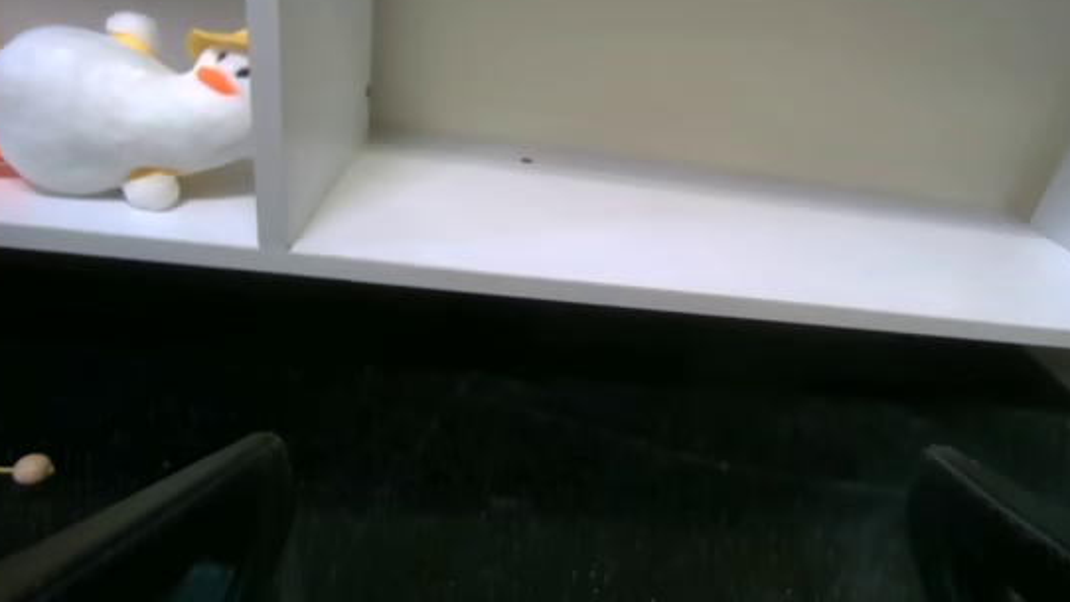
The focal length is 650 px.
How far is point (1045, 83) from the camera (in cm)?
49.6
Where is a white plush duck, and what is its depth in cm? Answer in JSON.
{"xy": [105, 121], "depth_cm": 27.7}
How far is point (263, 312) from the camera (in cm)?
40.3
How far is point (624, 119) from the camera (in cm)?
48.4
